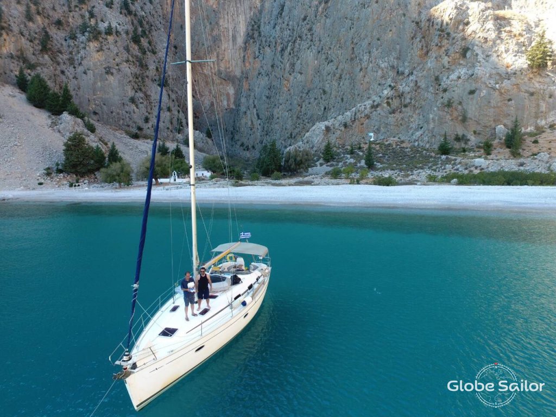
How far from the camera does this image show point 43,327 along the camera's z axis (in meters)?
12.7

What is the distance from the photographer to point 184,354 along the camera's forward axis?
9109 mm

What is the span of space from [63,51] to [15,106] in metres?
22.2

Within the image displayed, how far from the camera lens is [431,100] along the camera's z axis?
194 ft

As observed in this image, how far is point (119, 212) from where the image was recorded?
3753 centimetres

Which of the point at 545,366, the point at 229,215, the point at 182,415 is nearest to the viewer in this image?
the point at 182,415

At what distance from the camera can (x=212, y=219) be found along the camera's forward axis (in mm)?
33781

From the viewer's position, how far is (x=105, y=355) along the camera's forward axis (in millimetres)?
10805

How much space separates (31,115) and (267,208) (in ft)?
174

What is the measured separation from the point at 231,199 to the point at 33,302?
1109 inches

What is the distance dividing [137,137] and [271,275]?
70224 mm

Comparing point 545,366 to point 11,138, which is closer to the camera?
point 545,366

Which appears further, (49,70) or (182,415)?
(49,70)

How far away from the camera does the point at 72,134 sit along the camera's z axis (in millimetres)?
61094

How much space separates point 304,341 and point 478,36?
64.7 meters

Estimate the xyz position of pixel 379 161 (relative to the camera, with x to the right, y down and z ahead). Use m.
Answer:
(16.34, -7.58, 55.72)

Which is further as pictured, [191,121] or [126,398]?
[191,121]

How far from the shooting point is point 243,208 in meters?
38.8

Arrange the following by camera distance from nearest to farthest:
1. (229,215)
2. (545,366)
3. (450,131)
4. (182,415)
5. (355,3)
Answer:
(182,415)
(545,366)
(229,215)
(450,131)
(355,3)

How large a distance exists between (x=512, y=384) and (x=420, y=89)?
2373 inches

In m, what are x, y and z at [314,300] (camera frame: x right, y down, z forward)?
(1.56, 3.98, 14.92)

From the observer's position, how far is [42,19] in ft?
249

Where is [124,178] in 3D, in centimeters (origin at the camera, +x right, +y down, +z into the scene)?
(-2355, -461, 5284)
